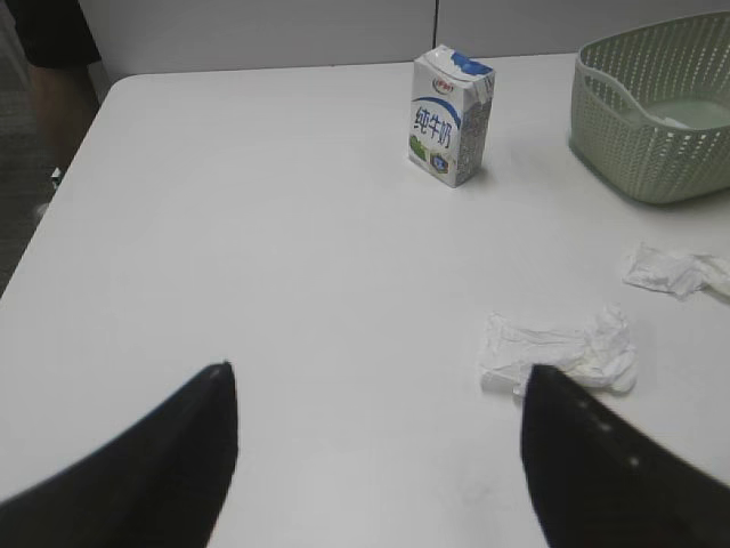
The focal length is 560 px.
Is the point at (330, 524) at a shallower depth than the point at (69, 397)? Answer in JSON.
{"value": true}
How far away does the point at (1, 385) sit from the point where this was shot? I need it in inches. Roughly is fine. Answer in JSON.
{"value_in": 16}
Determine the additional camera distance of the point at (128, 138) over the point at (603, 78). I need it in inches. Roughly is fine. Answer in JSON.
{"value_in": 5}
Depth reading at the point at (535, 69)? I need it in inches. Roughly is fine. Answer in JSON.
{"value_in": 26}
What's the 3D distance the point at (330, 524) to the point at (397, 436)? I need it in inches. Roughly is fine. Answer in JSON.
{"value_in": 3}
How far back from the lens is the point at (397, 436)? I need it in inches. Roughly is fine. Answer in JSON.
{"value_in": 14}
